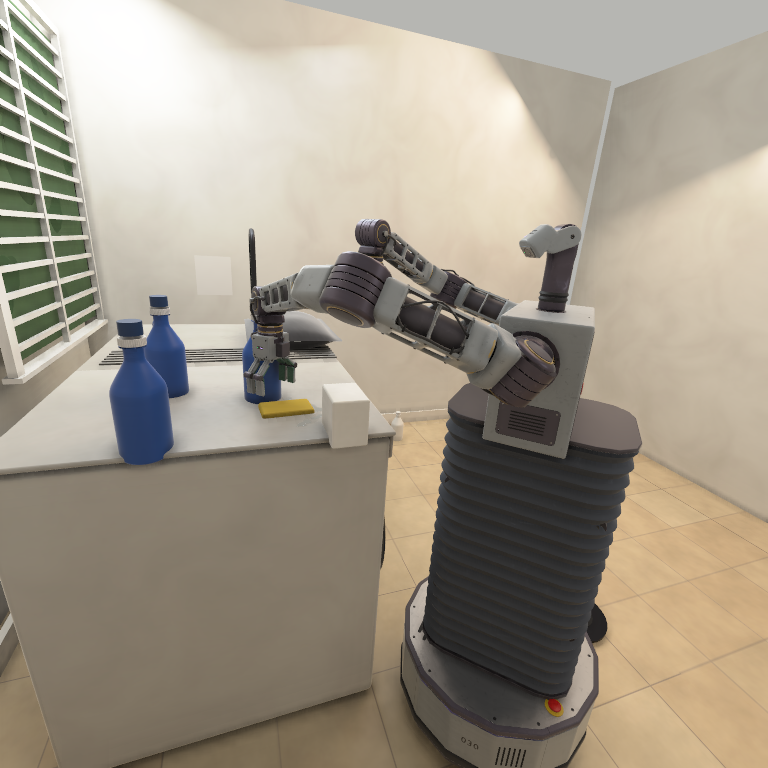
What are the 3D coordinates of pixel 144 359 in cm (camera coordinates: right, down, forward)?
(-48.7, -5.0, 83.7)

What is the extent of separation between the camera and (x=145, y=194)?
2.358 meters

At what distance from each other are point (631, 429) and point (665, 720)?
109.2cm

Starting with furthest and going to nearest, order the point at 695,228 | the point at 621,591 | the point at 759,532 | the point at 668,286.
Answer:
the point at 668,286 > the point at 695,228 > the point at 759,532 > the point at 621,591

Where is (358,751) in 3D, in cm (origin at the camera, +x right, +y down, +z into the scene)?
(-7.4, 106.7, 119.3)

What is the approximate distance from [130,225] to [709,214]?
3523 millimetres

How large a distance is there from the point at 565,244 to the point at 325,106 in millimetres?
2246

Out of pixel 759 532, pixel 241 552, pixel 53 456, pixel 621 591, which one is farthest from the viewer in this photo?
pixel 759 532

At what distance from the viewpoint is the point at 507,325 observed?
871 mm

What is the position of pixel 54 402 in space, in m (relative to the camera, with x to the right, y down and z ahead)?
(-0.871, 0.049, 1.087)

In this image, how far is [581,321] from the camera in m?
0.851

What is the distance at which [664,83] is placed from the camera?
9.204ft

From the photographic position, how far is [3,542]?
0.833 meters

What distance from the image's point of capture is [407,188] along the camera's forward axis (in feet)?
9.257

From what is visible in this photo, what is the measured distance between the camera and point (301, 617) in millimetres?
1155

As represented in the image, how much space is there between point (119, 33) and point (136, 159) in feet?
1.881

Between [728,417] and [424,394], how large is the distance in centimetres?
199.9

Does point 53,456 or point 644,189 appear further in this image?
point 644,189

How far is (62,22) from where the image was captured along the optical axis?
2022 millimetres

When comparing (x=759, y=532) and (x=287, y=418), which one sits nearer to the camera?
(x=287, y=418)

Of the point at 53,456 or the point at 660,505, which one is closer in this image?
the point at 53,456

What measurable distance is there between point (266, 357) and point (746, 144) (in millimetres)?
3046

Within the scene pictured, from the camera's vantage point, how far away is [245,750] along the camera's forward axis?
3.867 ft
